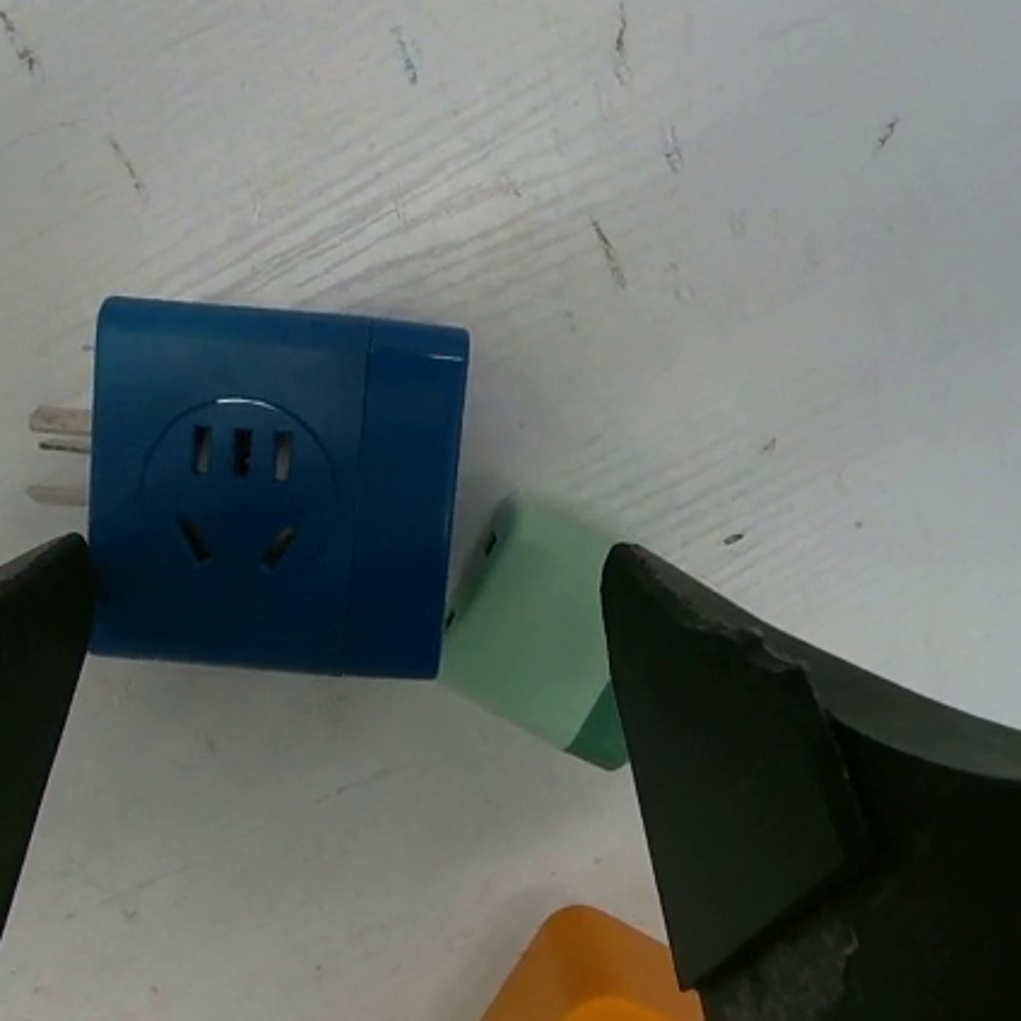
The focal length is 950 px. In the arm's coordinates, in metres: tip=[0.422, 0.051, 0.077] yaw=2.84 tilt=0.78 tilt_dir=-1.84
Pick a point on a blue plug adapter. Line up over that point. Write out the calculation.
Blue plug adapter: pixel (268, 485)
Where the gripper would land: (346, 564)
Offset right in the picture ≈ -0.012 m
Offset up in the picture ≈ 0.013 m
Picture right, in the arm's axes = (cos(yaw), sin(yaw)) = (cos(2.84), sin(2.84)) = (-0.955, 0.297)
Picture up, in the arm's axes = (-sin(yaw), cos(yaw)) = (-0.297, -0.955)
Move = offset right × picture right + offset up × picture up = -0.012 × (-0.955, 0.297) + 0.013 × (-0.297, -0.955) = (0.008, -0.016) m
Target = tip + move = (0.422, 0.051) + (0.008, -0.016) = (0.430, 0.035) m
Length of the move = √(0.008² + (-0.016)²) = 0.018 m
Lined up before the move (within 0.02 m)? 0.018 < 0.02, so yes
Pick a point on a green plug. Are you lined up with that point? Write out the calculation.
Green plug: pixel (543, 651)
Where the gripper would land: (346, 564)
Offset right in the picture ≈ 0.036 m
Offset up in the picture ≈ -0.024 m
Picture right, in the arm's axes = (cos(yaw), sin(yaw)) = (cos(2.84), sin(2.84)) = (-0.955, 0.297)
Picture up, in the arm's axes = (-sin(yaw), cos(yaw)) = (-0.297, -0.955)
Move = offset right × picture right + offset up × picture up = 0.036 × (-0.955, 0.297) + (-0.024) × (-0.297, -0.955) = (-0.027, 0.034) m
Target = tip + move = (0.422, 0.051) + (-0.027, 0.034) = (0.395, 0.085) m
Length of the move = √((-0.027)² + 0.034²) = 0.043 m
Lined up (within 0.02 m)? 0.043 ≥ 0.02, so no
